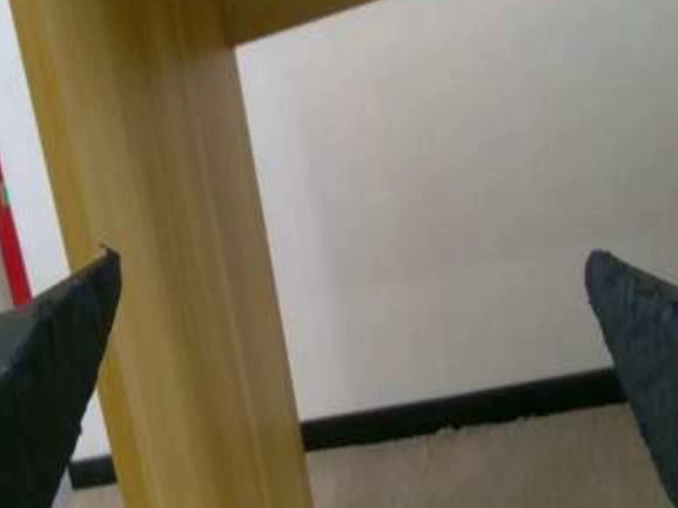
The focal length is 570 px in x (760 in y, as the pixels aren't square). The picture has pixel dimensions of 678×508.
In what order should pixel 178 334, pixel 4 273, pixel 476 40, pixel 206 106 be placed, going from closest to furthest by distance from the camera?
pixel 178 334, pixel 206 106, pixel 476 40, pixel 4 273

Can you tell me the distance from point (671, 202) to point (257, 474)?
2.502ft

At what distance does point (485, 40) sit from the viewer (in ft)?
3.152

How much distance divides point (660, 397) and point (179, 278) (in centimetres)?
46.1

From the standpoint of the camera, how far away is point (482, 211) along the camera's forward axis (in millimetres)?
1014

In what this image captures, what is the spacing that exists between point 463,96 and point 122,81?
25.82 inches

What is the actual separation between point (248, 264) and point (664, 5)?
0.720m

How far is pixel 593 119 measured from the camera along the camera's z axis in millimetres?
962

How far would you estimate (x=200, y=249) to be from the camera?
1.857 feet

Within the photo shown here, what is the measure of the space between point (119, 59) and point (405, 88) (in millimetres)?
615

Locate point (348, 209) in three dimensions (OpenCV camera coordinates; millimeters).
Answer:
(15, -61, 1045)

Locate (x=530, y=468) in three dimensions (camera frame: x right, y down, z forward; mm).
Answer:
(310, 263, 937)

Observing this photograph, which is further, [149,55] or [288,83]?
[288,83]

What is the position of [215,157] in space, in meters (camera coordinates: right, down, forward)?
(-0.139, -0.081, 0.636)

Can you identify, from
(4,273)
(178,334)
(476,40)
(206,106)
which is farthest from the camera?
(4,273)

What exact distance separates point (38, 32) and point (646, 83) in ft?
2.957

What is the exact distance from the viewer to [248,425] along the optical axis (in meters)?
0.637

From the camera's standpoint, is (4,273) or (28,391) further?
(4,273)

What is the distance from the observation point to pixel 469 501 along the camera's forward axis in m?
0.901

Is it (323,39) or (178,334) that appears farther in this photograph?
(323,39)

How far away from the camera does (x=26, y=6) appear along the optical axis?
36.8 cm

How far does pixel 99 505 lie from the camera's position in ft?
3.760

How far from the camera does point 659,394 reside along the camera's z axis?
0.334 ft
